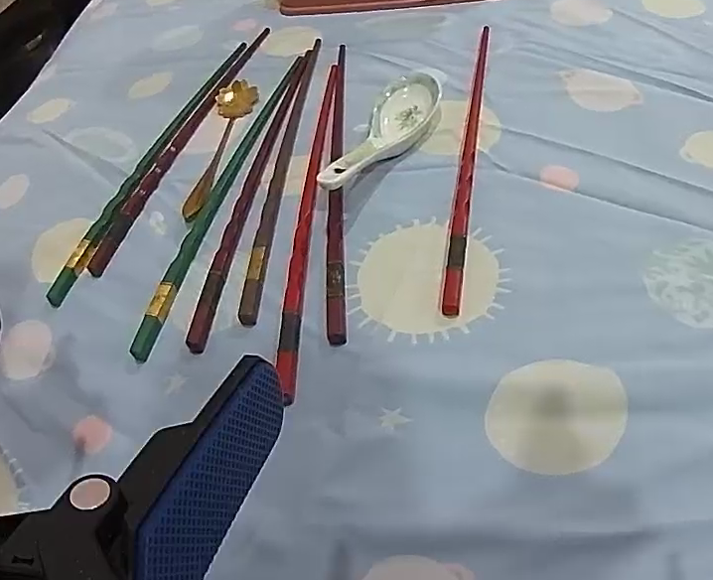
<question>Camera-to-pixel (434, 359) range?</question>
<answer>24.0 centimetres</answer>
<question>Which one is farther, camera-wise: pixel (213, 322) or pixel (617, 473)?</question>
<answer>Pixel (213, 322)</answer>
<question>Which is further into the scene, pixel (304, 362) or pixel (108, 160)?</question>
<answer>Pixel (108, 160)</answer>
